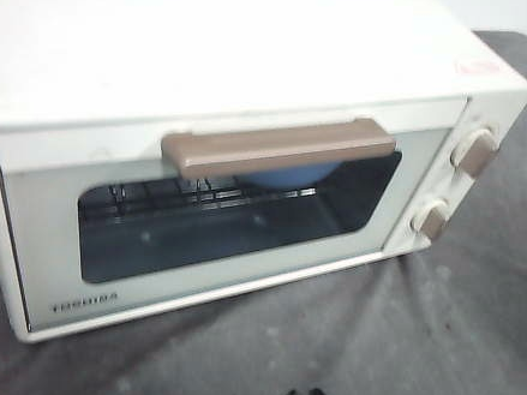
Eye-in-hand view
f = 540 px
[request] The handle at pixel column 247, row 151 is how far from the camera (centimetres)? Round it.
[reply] approximately 28 cm
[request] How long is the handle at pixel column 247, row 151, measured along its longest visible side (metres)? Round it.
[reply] approximately 0.13 m
